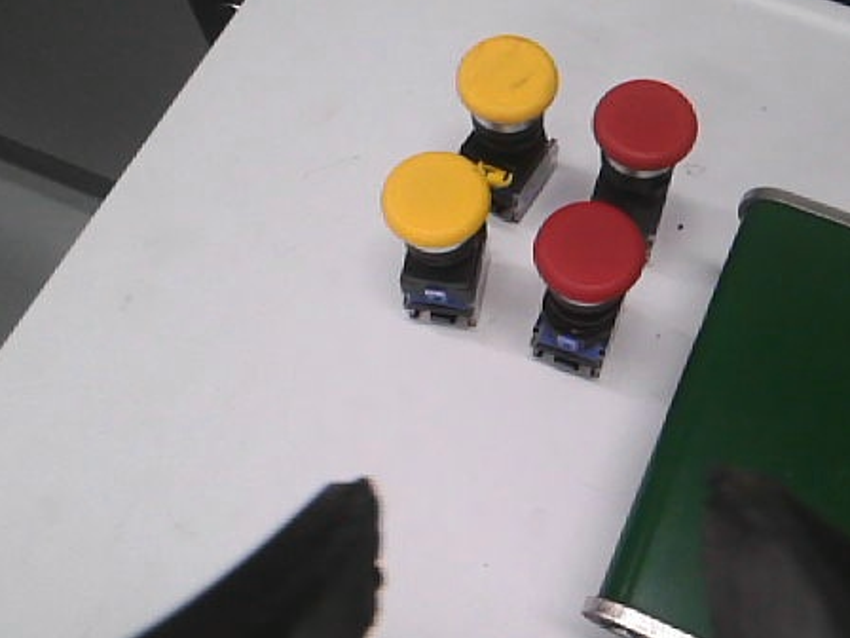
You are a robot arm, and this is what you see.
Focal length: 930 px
the yellow button at <507, 80> breadth: 3.6 centimetres
the red button at <646, 126> width, estimated: 3.7 centimetres
sensor-to-red button at <646, 126> distance: 34.0 centimetres
the red-capped button at <591, 249> aperture needed: 3.8 centimetres
